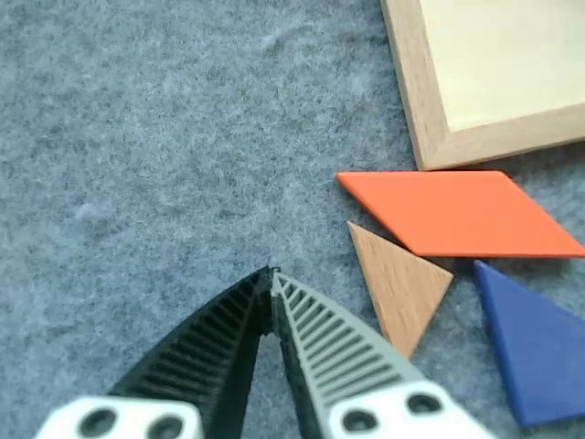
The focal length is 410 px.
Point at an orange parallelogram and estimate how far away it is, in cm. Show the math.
Position in the image: (463, 214)
Edges: (461, 171), (461, 256)
Size in the image = 256 − 171 = 85 px
Actual size ≈ 2.5 cm
Distance from the camera = focal length × actual size / size in the image = 410 × 2.5 / 85 = 12.1 cm
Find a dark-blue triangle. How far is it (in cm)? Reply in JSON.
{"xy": [539, 338], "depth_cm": 11.4}
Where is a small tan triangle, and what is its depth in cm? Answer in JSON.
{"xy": [407, 285], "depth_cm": 12.0}
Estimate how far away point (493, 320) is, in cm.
11.8
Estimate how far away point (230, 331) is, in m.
0.100
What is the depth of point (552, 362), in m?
0.113
